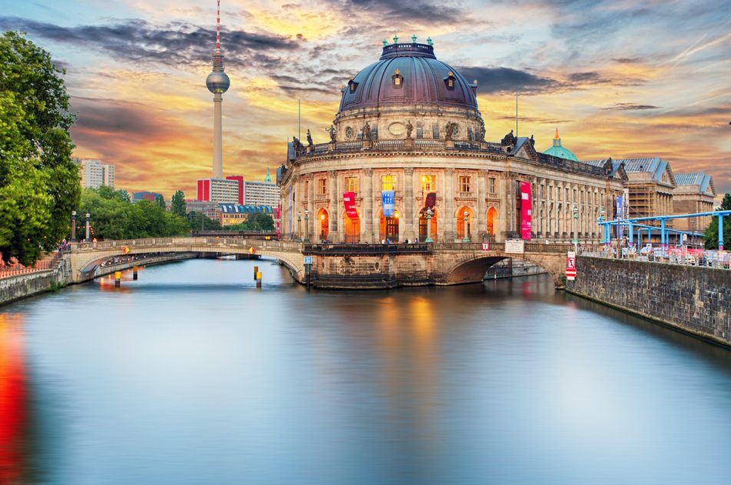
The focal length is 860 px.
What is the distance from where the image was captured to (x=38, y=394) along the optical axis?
3755 centimetres

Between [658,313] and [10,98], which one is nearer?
[10,98]

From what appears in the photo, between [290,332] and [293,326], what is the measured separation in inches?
139

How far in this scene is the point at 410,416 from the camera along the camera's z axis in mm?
34319

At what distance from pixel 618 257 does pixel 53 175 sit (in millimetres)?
43139

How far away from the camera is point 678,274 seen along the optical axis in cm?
5242

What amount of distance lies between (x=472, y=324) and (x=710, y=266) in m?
19.2

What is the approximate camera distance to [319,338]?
5483 centimetres

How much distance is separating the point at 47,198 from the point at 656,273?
38.3m

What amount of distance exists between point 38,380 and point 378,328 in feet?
82.2

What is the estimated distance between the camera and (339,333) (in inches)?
2239

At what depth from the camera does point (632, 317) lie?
6231 centimetres

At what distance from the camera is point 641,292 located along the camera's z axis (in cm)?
6074

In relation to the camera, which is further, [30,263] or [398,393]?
[30,263]

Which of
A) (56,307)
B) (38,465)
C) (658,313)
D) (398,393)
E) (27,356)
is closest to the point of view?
(38,465)

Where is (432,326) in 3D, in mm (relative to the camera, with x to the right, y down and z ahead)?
(4696, 5904, 60853)

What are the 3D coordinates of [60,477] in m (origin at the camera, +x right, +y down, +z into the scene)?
(-9.18, 7.07, 26.20)

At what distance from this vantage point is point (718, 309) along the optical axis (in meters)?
45.8

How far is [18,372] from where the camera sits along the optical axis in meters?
42.5

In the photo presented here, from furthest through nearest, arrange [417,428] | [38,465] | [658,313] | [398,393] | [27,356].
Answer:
[658,313], [27,356], [398,393], [417,428], [38,465]

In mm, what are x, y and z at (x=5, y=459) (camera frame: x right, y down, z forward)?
(-11443, 6900, 27601)

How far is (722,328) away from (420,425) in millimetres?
20575

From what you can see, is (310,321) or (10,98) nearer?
(10,98)
